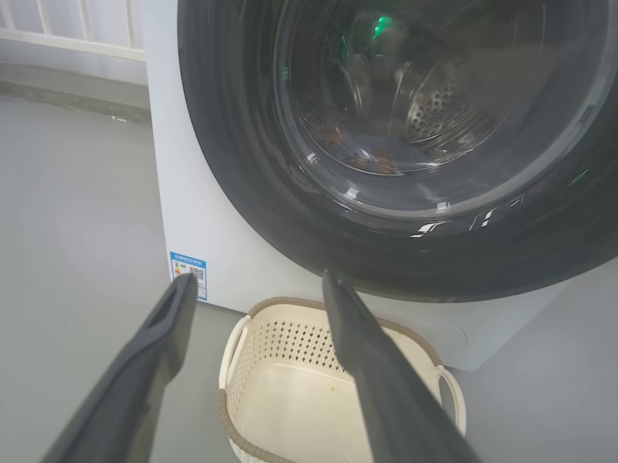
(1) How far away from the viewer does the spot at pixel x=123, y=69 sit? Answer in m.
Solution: Around 1.099 metres
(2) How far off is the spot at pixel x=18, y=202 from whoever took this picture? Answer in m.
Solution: Around 0.675 metres
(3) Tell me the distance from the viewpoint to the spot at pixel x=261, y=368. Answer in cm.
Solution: Around 51.4 centimetres
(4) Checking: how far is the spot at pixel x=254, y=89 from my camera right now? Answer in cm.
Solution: Around 33.1 centimetres
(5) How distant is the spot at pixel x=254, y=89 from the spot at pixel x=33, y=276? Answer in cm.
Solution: Around 57.2 centimetres
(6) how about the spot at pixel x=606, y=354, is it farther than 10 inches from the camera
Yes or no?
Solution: Yes
